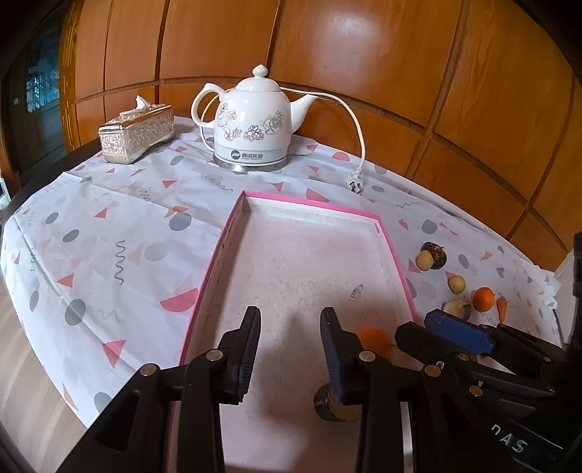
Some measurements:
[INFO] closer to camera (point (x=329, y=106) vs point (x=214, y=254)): Point (x=214, y=254)
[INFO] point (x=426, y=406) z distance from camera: 48 mm
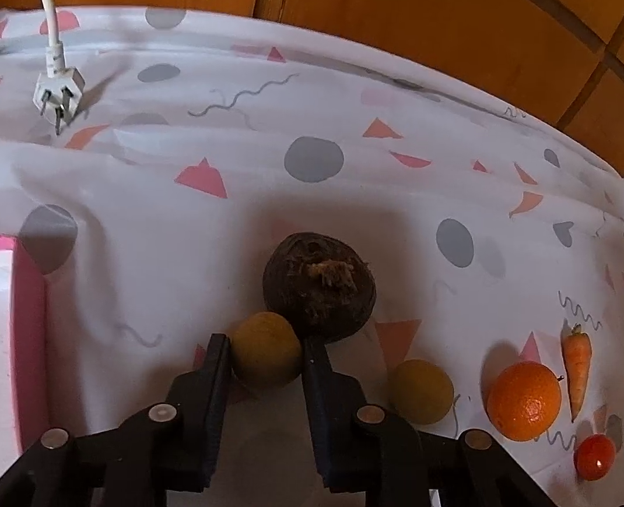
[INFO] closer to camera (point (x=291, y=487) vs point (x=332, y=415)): Point (x=332, y=415)
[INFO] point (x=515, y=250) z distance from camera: 222 mm
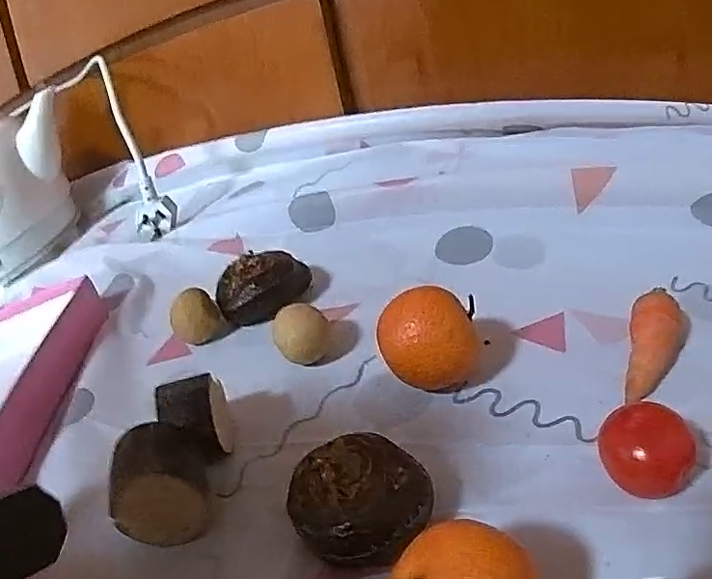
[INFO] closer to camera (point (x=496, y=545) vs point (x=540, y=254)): Point (x=496, y=545)
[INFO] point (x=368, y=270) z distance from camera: 312 mm
